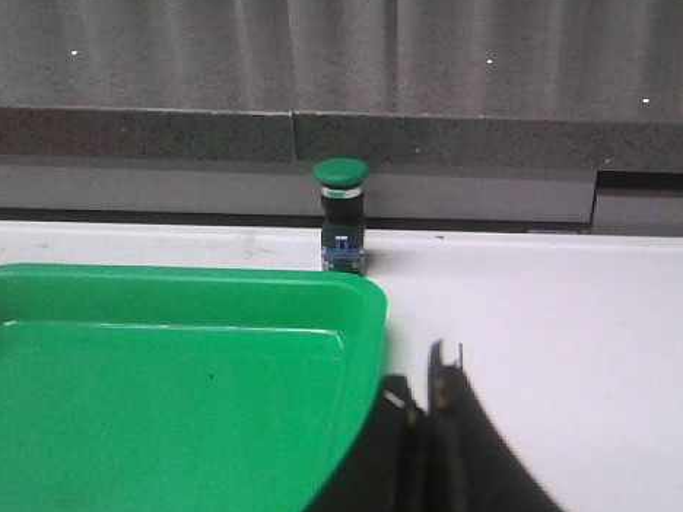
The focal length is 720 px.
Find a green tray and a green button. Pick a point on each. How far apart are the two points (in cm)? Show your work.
Green tray: at (151, 416), depth ≈ 36.9 cm
Green button: at (343, 174), depth ≈ 47.3 cm
Gap in the image plane ≈ 15.9 cm
Depth gap = 47.3 − 36.9 = 10.4 cm
Total distance = √(gap in the image plane² + depth gap²) = √(15.9² + 10.4²) = 19.0 cm
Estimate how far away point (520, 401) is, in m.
0.39
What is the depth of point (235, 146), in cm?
52.9
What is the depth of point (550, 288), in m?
0.49
